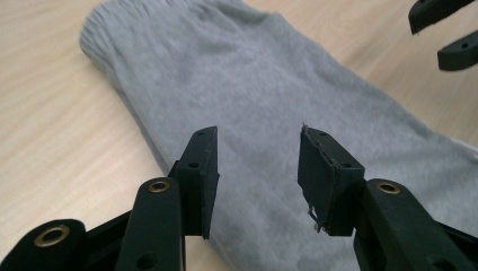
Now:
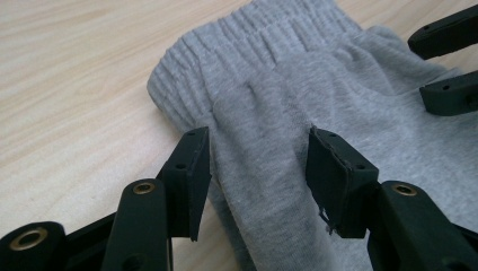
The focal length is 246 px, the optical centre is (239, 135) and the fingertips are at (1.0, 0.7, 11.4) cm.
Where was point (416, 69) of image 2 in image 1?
[250, 15]
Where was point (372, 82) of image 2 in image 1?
[220, 25]
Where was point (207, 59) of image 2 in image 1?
[109, 18]
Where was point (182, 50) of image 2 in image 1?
[95, 16]
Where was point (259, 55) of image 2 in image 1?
[139, 12]
